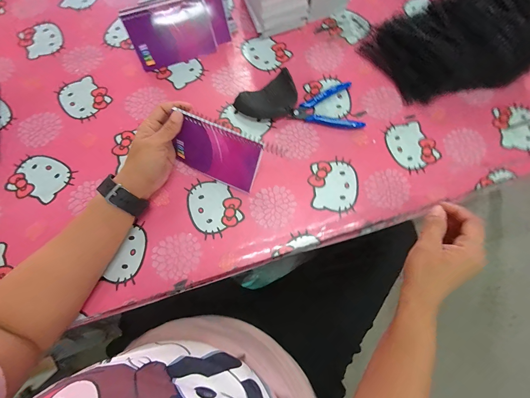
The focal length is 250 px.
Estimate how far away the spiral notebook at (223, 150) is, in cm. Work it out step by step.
Edge pixels: (172, 109), (263, 148)
Physical size ≈ 13.9 cm
Size in the image = √((263 - 172)² + (148 - 109)²) = 99 px
Distance = focal length × physical size / size in the image = 250 × 13.9 / 99 = 35.1 cm
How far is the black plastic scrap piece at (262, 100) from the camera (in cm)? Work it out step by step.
Edge pixels: (235, 112), (292, 79)
Physical size ≈ 10.7 cm
Size in the image = √((292 - 235)² + (112 - 79)²) = 66 px
Distance = focal length × physical size / size in the image = 250 × 10.7 / 66 = 40.5 cm
